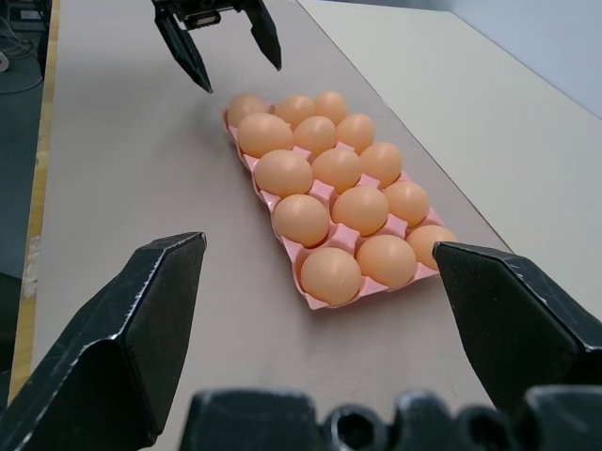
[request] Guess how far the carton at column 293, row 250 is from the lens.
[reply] Around 25.3 centimetres.
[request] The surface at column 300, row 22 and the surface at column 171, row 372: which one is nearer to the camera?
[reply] The surface at column 171, row 372.
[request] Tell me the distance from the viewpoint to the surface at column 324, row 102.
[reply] Around 37.4 centimetres.
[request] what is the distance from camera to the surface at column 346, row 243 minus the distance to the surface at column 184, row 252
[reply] Around 18.0 centimetres.
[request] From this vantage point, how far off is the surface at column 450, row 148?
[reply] Around 43.2 centimetres.
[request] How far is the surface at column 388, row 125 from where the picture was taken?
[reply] Around 44.2 centimetres.
